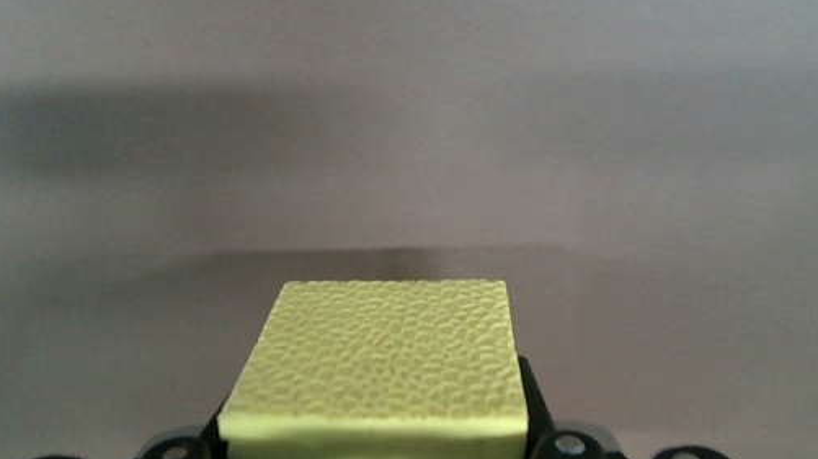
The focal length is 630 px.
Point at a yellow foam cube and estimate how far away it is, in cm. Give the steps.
Pixel: (371, 420)
Opposite edges: (221, 411), (526, 411)
Apparent span = 526 − 221 = 305 px
Actual span ≈ 5.6 cm
Distance from the camera = focal length × actual span / apparent span = 630 × 5.6 / 305 = 11.6 cm
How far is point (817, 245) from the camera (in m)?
0.224
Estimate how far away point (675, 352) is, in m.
0.234
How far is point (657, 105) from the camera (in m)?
0.212
